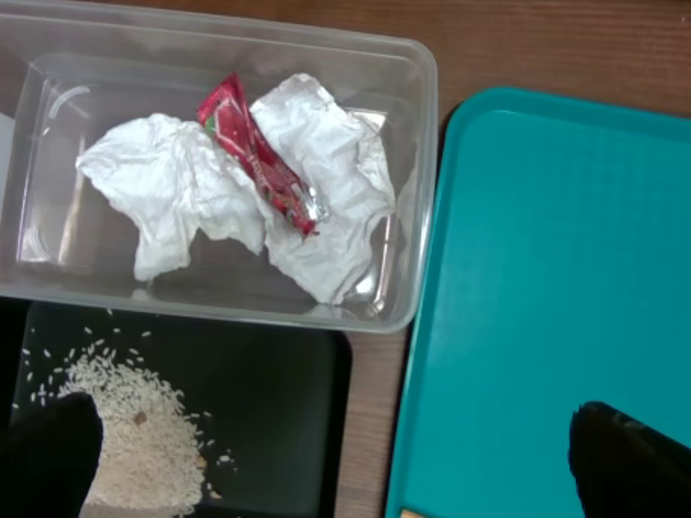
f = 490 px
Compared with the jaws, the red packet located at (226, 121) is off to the left.
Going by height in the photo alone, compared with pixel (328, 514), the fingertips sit higher.
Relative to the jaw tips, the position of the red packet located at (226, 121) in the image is higher.
